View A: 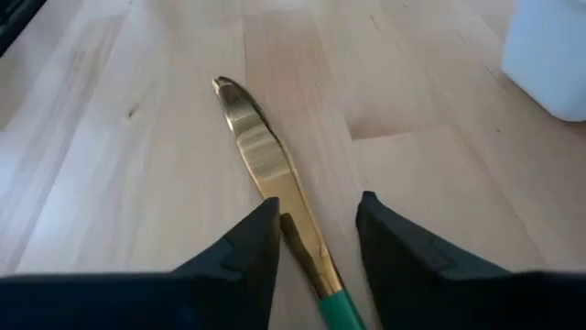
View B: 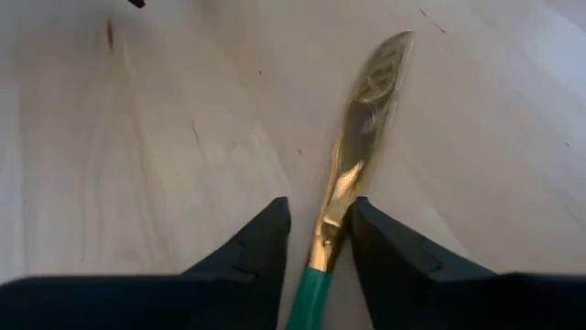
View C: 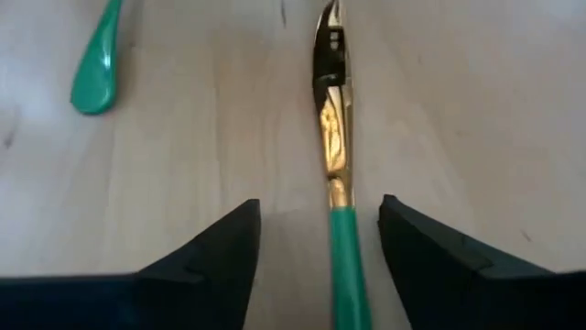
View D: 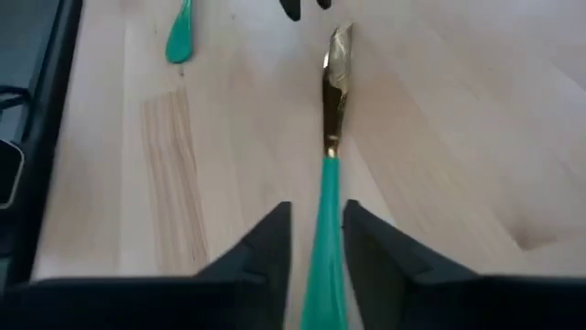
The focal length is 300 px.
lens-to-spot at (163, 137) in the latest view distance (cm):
18
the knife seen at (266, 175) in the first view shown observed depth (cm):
11
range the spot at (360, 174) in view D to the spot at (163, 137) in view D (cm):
12
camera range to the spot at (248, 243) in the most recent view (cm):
7
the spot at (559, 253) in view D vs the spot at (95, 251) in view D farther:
spot at (95, 251) in view D
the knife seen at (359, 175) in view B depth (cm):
10
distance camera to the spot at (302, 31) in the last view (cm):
21
